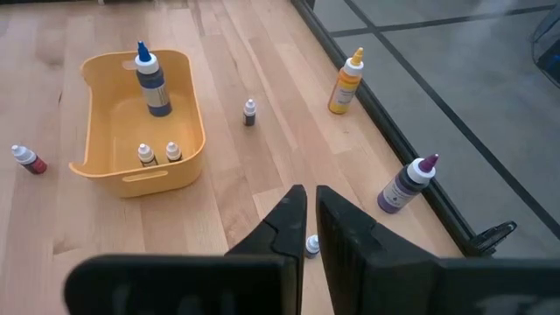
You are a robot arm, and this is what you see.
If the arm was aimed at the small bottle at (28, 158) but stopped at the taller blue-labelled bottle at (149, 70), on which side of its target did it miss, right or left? right
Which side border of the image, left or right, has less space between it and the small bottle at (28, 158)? left
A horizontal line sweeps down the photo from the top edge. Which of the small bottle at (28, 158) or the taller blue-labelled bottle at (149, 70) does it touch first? the taller blue-labelled bottle
